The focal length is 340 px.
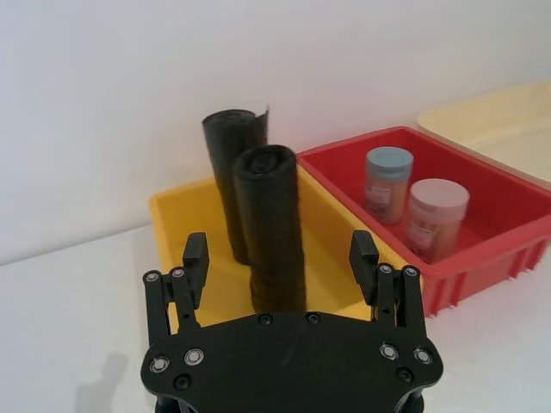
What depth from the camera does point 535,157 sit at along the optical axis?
1.809 feet

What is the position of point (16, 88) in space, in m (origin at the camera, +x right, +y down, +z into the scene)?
(-0.253, -0.117, 0.329)

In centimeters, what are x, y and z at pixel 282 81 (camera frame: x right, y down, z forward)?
(1.1, -16.8, 44.9)

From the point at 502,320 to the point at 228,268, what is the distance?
27.7cm

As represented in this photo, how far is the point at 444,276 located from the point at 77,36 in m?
0.40

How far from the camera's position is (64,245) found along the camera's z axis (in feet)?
1.44

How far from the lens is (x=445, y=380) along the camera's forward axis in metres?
0.27

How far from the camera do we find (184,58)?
15.13 inches

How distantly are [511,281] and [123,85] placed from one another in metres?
0.46

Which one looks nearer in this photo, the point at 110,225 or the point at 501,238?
the point at 501,238

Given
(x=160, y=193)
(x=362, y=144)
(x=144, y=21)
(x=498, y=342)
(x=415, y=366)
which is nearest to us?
(x=415, y=366)

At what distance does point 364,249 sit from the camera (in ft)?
0.53

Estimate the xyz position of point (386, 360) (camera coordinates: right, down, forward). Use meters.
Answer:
(0.035, 0.049, 0.107)

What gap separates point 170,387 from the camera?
0.10m

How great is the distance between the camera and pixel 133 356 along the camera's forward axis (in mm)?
312

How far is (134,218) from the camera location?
462 millimetres

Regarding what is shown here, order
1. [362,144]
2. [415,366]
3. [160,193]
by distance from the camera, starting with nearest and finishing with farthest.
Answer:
[415,366]
[160,193]
[362,144]

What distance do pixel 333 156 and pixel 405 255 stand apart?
0.23m

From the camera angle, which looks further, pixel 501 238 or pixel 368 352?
pixel 501 238

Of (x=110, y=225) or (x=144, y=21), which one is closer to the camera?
(x=144, y=21)

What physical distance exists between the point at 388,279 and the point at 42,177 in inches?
15.60

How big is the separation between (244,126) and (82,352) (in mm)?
261

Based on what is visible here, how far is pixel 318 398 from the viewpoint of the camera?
0.319ft
